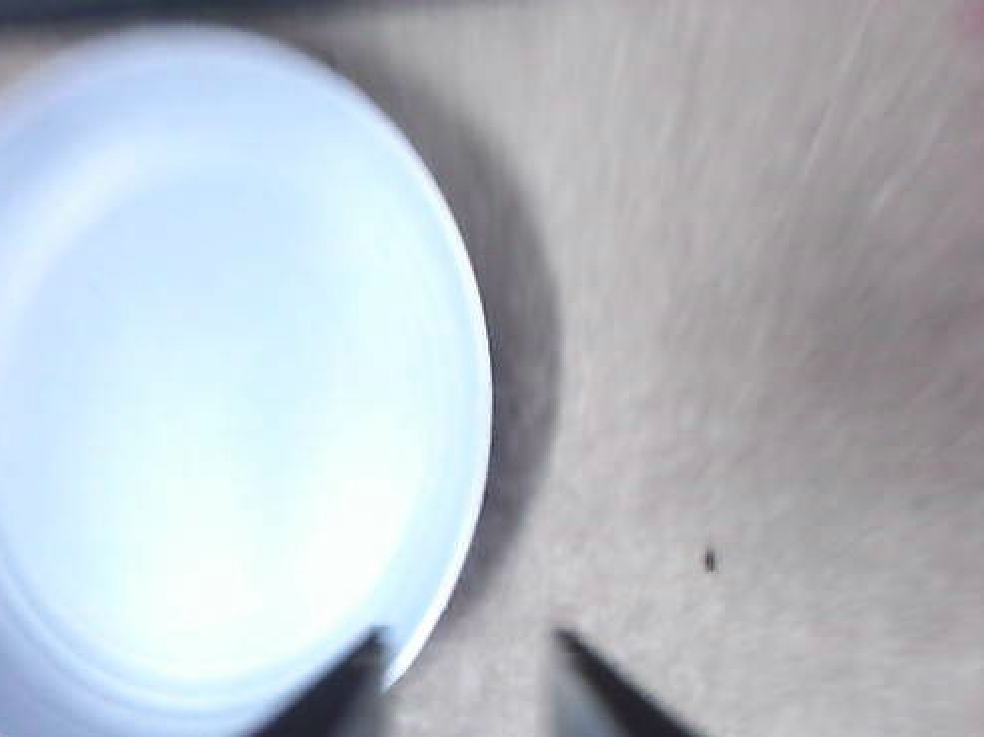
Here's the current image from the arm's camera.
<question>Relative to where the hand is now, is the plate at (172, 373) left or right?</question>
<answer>left</answer>
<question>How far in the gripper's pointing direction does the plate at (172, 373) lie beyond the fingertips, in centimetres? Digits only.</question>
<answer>14.8</answer>
